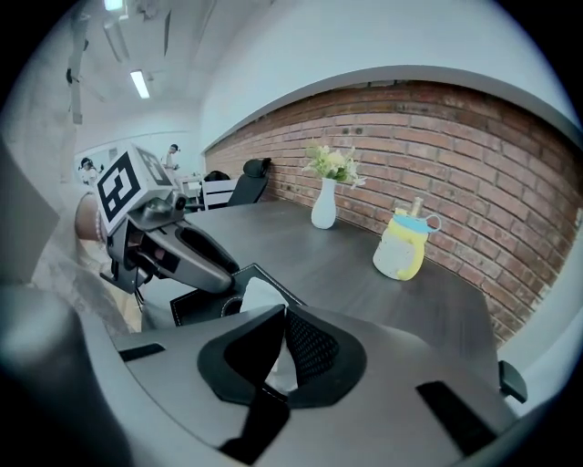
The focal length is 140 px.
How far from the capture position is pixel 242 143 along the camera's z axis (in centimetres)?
130.5

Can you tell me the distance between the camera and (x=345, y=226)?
618mm

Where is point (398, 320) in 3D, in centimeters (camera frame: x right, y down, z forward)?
(21.8, 16.8, 21.0)

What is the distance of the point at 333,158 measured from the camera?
1.461 feet

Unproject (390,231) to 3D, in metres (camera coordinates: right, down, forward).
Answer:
(0.262, -0.016, 0.314)

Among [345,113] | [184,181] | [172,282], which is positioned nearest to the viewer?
[172,282]

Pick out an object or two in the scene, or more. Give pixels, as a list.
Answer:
- tissue (260, 296)

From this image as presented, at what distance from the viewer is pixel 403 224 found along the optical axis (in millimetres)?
278

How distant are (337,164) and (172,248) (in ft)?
1.682

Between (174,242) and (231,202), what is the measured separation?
3.758 ft

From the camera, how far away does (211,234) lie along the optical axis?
462 mm

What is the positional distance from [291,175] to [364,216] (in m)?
0.551

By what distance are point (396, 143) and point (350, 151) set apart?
21.7 cm

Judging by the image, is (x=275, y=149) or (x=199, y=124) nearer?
(x=275, y=149)

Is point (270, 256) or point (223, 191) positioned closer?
point (270, 256)

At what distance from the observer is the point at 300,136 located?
74.4cm

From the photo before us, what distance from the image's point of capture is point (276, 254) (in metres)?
0.388

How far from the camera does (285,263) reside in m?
0.360
